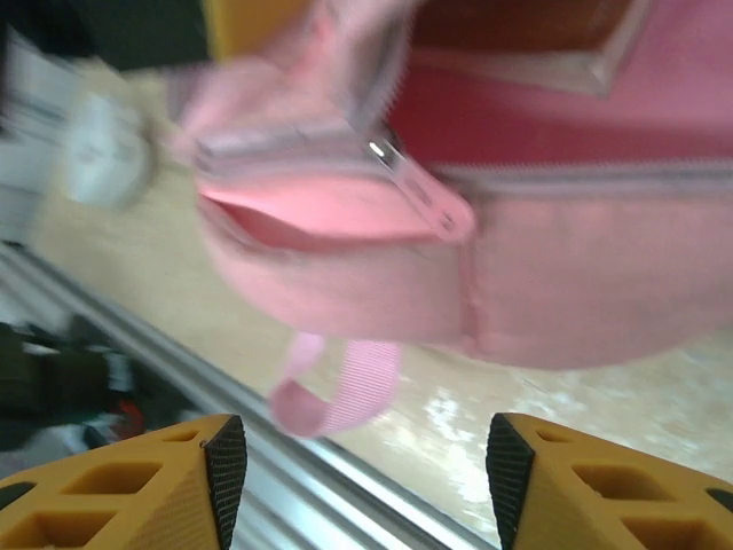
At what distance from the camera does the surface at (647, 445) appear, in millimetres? About 215 millimetres.
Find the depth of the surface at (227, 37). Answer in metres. It's 0.093 metres away.
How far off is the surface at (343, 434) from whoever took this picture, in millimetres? I'd say 301 millimetres.
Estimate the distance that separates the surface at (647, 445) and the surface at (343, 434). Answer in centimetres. Around 17.7 centimetres.
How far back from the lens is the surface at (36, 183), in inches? Close to 22.2 inches.
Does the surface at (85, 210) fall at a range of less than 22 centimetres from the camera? No.
